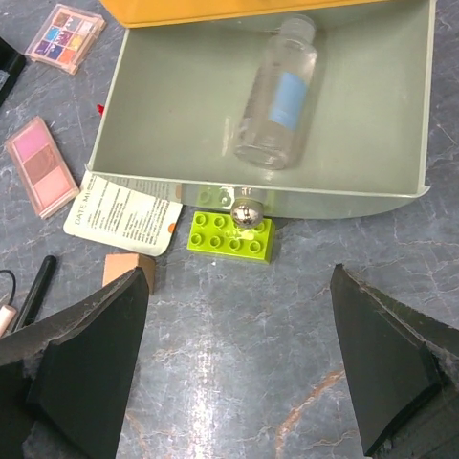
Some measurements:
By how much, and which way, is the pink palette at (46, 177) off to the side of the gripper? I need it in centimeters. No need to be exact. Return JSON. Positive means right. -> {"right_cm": -19}
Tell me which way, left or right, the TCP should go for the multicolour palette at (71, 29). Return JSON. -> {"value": "left"}
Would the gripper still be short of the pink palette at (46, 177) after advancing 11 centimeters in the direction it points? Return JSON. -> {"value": true}
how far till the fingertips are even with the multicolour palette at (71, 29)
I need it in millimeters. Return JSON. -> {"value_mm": 374}
